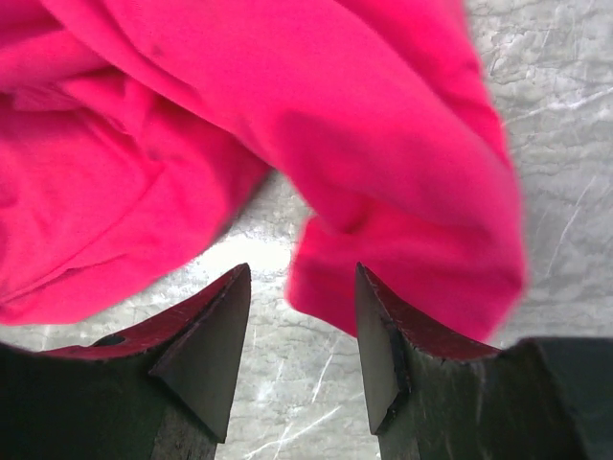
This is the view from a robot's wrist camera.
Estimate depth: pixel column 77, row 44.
0.144 metres
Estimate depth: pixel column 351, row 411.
0.205 metres
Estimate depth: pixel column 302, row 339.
0.201 metres
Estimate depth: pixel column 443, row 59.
0.155 metres
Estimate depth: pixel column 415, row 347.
0.070 metres
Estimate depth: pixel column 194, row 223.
0.183 metres
